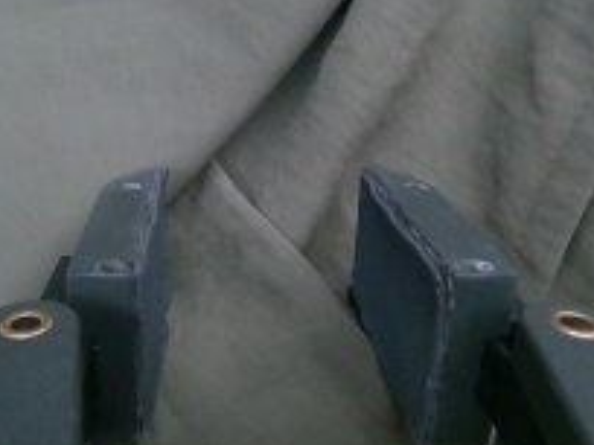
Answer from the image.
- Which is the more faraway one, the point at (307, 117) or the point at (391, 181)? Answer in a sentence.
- Between the point at (307, 117) and the point at (391, 181), the more distant from the lens is the point at (307, 117).
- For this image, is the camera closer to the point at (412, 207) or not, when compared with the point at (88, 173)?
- yes
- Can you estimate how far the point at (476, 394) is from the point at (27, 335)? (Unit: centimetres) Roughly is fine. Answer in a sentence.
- The distance separating the point at (27, 335) and the point at (476, 394) is roughly 5 centimetres.
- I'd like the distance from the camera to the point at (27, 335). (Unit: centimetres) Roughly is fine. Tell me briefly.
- The point at (27, 335) sits 6 centimetres from the camera.
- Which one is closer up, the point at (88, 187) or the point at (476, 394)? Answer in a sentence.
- Of the point at (88, 187) and the point at (476, 394), nearest the camera position is the point at (476, 394).
